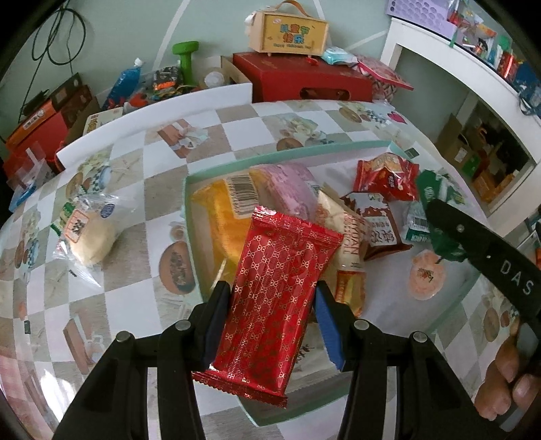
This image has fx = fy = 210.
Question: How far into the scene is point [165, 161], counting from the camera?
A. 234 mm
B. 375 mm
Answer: A

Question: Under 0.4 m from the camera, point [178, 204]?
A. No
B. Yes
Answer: B

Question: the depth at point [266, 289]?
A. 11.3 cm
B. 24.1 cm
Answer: A

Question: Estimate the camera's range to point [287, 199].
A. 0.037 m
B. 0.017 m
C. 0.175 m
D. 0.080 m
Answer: C

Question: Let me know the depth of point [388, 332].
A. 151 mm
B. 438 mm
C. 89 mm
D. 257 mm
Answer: A

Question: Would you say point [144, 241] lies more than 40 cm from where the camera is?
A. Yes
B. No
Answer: B

